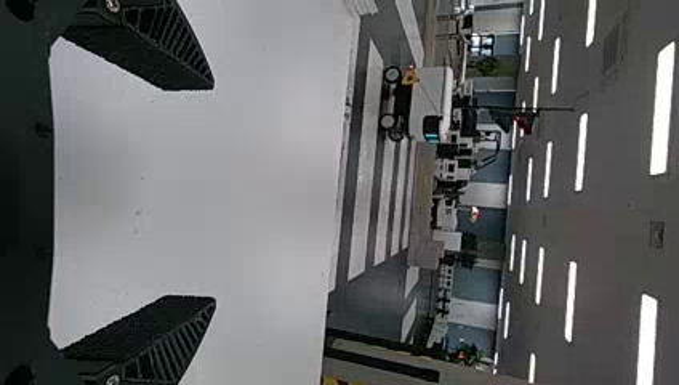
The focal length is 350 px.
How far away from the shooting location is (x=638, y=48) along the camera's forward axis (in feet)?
13.167

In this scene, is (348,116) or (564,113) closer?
(348,116)

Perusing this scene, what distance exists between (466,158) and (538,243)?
8.721 ft

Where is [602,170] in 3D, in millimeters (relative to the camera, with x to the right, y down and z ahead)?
(3513, -274, 4695)

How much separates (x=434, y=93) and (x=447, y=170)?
18.848ft

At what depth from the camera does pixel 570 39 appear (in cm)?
671.9

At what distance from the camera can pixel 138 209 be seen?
243mm

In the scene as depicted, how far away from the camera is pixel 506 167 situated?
1230.9 centimetres

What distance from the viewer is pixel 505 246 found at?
480.95 inches

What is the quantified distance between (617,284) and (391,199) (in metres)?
2.780

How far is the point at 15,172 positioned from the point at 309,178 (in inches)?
15.86

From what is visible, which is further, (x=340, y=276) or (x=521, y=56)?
(x=521, y=56)

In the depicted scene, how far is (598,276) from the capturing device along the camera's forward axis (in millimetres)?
4549

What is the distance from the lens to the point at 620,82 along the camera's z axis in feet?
14.413

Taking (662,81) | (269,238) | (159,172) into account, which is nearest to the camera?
(159,172)

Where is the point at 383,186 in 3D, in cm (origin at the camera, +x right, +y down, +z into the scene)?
(46.3, -4.9, 418.4)

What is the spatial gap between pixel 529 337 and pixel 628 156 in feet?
17.707

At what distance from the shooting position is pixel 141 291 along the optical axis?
0.249 metres

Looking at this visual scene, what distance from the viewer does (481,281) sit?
12.433 meters

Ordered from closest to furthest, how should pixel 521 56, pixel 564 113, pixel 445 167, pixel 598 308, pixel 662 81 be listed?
pixel 662 81
pixel 598 308
pixel 564 113
pixel 445 167
pixel 521 56

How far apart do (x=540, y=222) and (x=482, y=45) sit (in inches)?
297.15

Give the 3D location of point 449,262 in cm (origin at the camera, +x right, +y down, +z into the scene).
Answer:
(383.4, 262.2, 1278.2)
